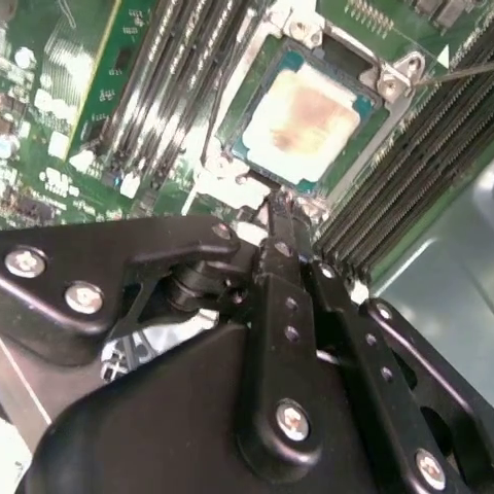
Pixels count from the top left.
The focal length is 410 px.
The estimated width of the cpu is 47 millimetres.
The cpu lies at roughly 181 millimetres from the camera.
